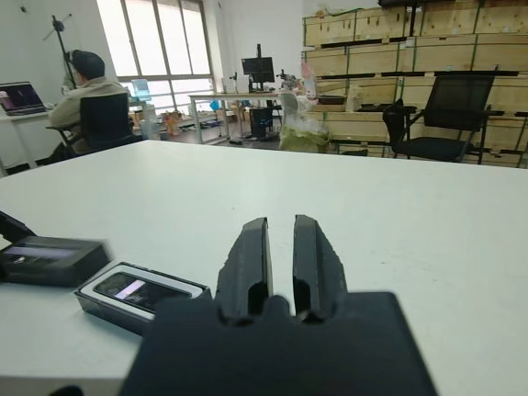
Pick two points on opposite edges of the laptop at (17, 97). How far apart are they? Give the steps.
Real size ≈ 24.1 cm
Endpoints: (16, 83), (19, 115)
Size in pixels = sqrt((19 - 16)^2 + (115 - 83)^2) = 32 px
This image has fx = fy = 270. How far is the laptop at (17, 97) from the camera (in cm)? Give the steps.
Depth = focal length * real size / size in pixels = 270 * 24.1 / 32 = 203.3 cm
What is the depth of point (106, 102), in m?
1.874
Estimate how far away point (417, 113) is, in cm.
214.5
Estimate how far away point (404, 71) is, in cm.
216.6
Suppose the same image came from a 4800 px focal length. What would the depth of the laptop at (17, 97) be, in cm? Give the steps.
Depth = focal length * real size / size in pixels = 4800 * 24.1 / 32 = 3615.0 cm
